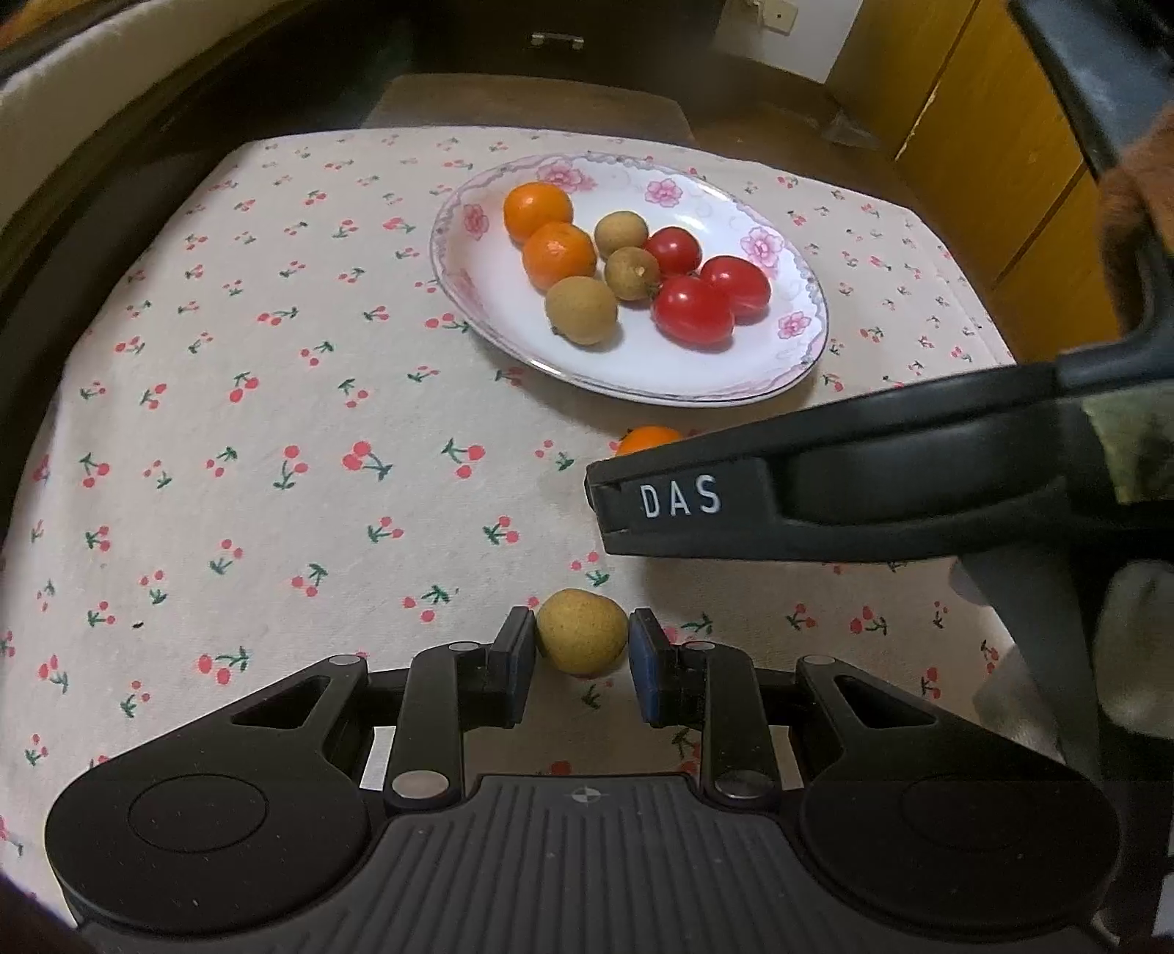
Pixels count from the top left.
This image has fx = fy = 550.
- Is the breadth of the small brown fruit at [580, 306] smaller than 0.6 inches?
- No.
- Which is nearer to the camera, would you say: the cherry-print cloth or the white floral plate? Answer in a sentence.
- The nearer one is the cherry-print cloth.
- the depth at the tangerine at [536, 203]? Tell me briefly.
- About 9.1 inches from the camera.
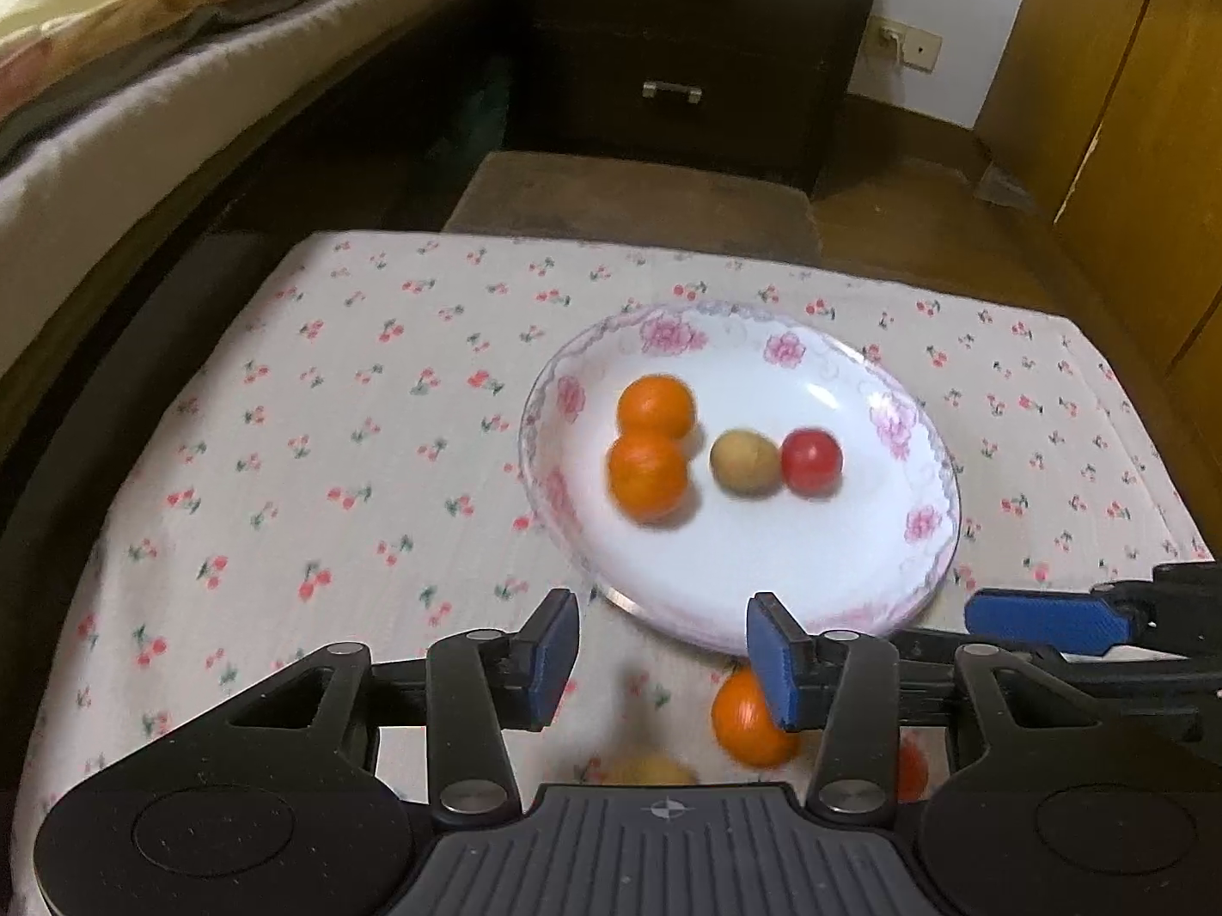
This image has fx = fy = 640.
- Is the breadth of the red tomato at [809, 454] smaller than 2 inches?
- Yes.
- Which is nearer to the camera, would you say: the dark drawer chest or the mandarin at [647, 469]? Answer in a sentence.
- The nearer one is the mandarin.
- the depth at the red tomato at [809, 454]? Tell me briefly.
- About 10.6 inches from the camera.
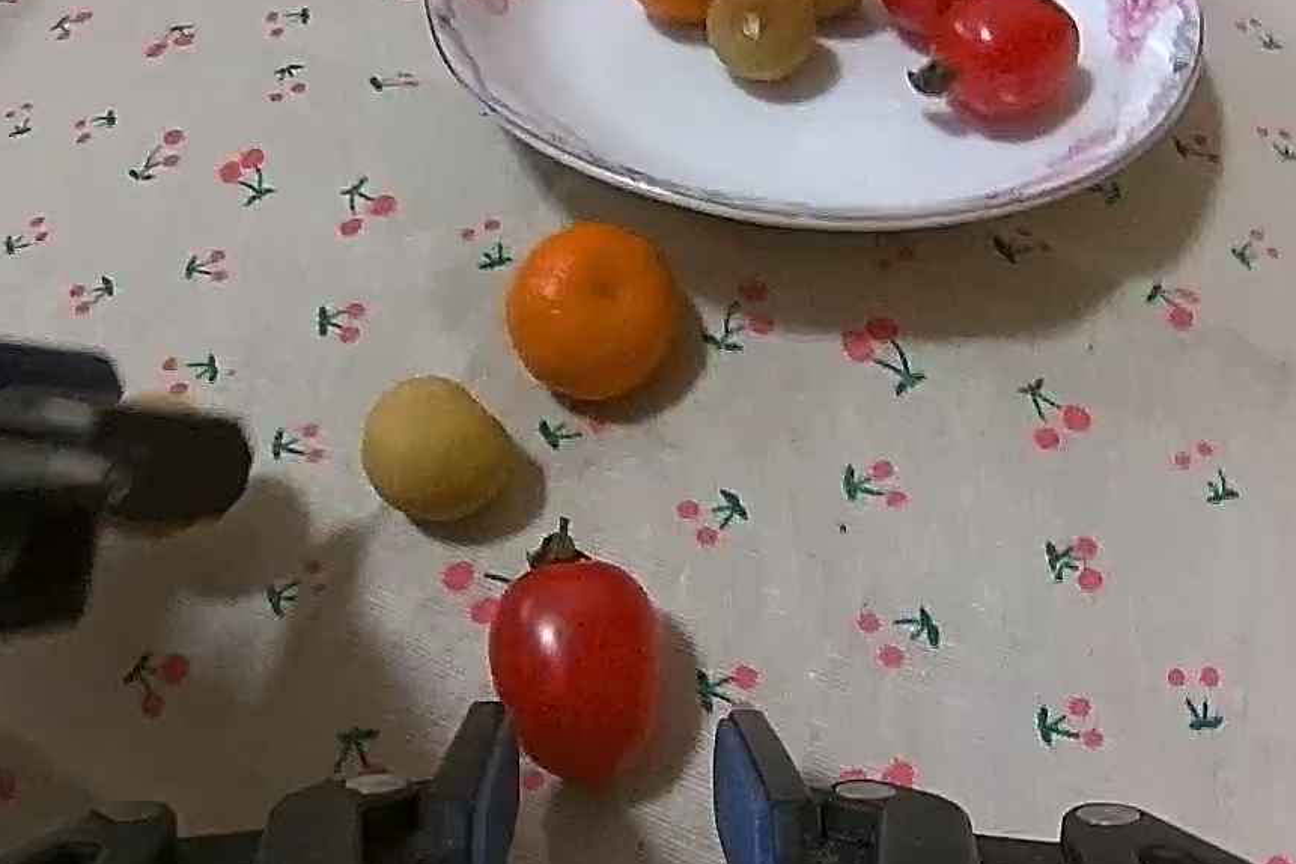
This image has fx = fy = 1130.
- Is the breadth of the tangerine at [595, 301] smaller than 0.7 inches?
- No.
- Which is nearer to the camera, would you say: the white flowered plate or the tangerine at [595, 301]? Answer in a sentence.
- The nearer one is the tangerine.
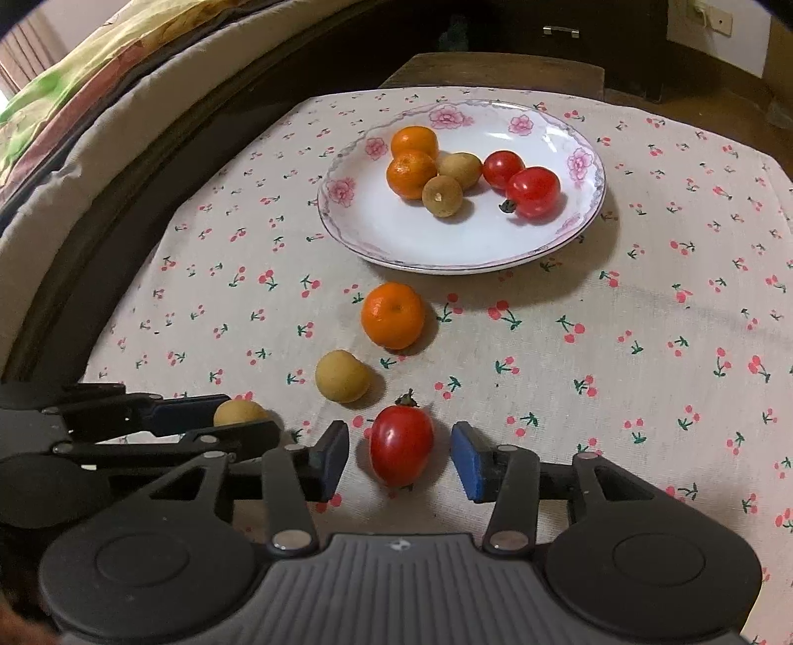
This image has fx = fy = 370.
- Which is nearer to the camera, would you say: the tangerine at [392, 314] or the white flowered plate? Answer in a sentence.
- The nearer one is the tangerine.
